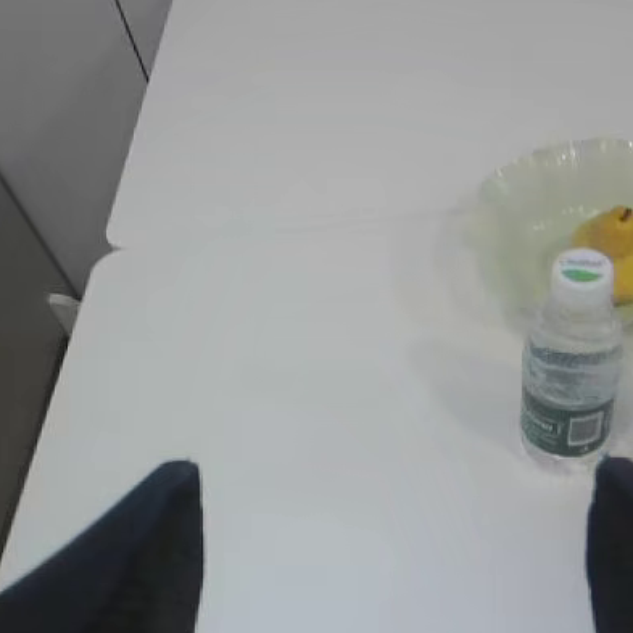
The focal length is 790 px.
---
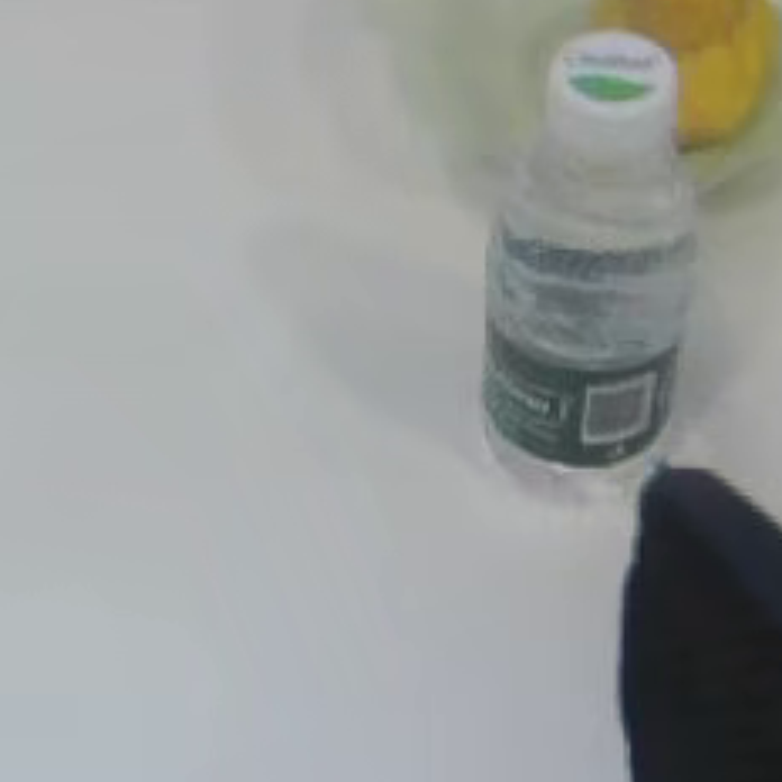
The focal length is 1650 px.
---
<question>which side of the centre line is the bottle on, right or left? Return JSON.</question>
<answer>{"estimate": "right"}</answer>
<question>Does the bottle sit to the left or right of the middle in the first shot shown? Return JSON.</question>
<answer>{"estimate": "right"}</answer>
